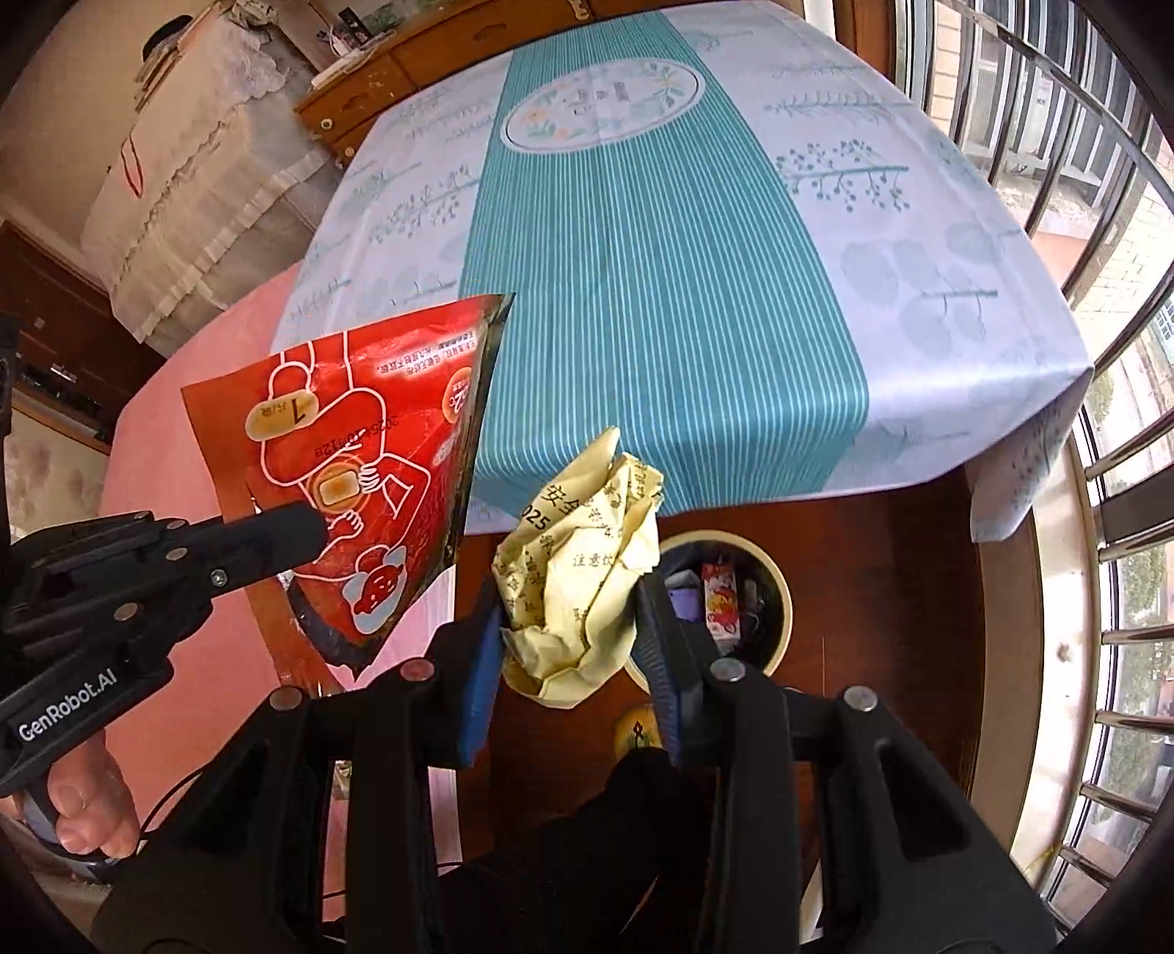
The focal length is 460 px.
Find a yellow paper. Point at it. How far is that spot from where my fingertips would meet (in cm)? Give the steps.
Where the fingertips would meet: at (574, 589), depth ≈ 12.9 cm
Yellow paper: at (577, 555), depth ≈ 10.6 cm
Forward = object depth − fingertip depth = 10.6 − 12.9 = -2.3 cm
Right of the fingertips ≈ 0.0 cm
Down from the fingertips ≈ -1.5 cm
Distance = √(forward² + right² + down²) = √((-2.3)² + 0.0² + (-1.5)²) = 2.7 cm
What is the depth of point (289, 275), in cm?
70.4
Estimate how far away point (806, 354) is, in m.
0.19
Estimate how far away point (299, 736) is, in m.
0.06
